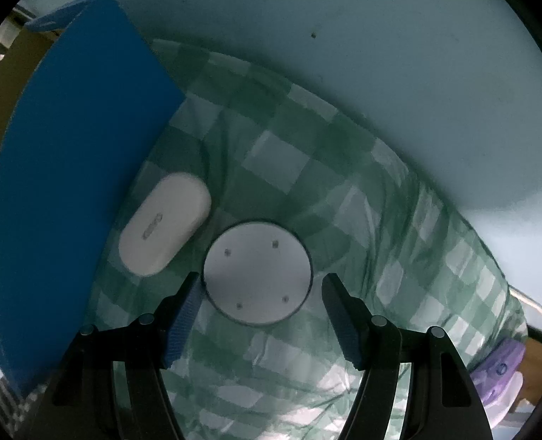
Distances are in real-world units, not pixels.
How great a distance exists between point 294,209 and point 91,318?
20.7 cm

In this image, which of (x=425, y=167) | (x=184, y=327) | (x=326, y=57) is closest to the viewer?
(x=184, y=327)

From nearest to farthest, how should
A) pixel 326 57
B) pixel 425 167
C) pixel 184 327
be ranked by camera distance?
pixel 184 327 < pixel 326 57 < pixel 425 167

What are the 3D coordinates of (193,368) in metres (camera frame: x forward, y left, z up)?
(0.140, 0.062, -0.121)

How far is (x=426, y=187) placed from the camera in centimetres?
13.9

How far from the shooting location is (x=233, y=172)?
0.138 metres

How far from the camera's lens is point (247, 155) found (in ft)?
0.452

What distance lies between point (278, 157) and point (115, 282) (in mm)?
158

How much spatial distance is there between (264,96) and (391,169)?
0.105 m

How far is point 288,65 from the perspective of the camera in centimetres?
12.5

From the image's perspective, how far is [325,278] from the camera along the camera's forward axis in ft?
0.359

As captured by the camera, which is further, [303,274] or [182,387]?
[182,387]

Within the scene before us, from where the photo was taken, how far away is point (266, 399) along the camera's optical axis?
5.60 inches

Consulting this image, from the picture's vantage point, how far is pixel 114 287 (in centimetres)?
13.8

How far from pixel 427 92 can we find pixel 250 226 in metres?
0.122

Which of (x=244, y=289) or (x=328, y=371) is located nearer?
(x=244, y=289)

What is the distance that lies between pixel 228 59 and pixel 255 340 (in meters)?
0.212

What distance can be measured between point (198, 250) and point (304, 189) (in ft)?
0.262

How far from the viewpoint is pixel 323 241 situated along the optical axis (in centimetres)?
14.0

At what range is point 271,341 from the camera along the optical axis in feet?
0.464

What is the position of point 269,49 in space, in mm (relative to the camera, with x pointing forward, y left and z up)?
(115, -1, 116)

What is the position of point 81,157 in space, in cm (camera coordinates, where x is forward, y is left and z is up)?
(7.6, 9.4, 3.2)
